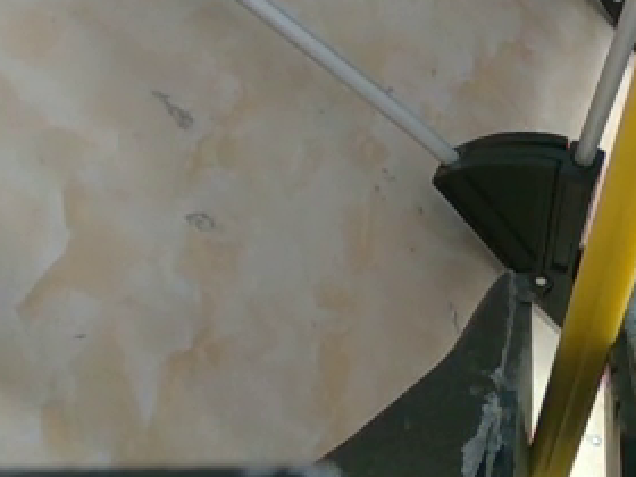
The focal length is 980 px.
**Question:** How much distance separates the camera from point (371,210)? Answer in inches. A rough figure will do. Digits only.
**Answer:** 9

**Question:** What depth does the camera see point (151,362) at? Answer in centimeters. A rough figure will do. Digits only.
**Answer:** 19

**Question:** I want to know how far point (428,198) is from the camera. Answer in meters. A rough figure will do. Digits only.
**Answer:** 0.25

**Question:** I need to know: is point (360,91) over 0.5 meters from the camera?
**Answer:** no

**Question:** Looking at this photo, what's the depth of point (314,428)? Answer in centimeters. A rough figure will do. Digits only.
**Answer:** 20

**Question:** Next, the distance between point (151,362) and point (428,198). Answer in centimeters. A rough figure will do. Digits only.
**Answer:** 9

